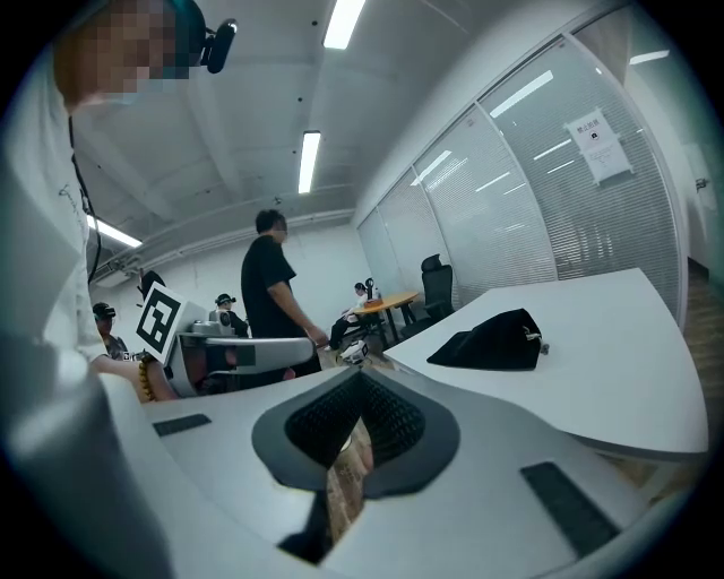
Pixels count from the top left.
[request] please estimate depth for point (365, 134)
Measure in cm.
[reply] Somewhere near 235.0 cm.
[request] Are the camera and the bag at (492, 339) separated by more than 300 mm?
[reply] Yes
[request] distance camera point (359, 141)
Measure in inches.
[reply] I'd say 98.3 in.
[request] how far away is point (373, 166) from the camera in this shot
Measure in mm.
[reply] It's about 2590 mm away.
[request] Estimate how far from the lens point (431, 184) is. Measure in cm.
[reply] 176.4 cm.
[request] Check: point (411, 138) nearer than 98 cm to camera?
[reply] No
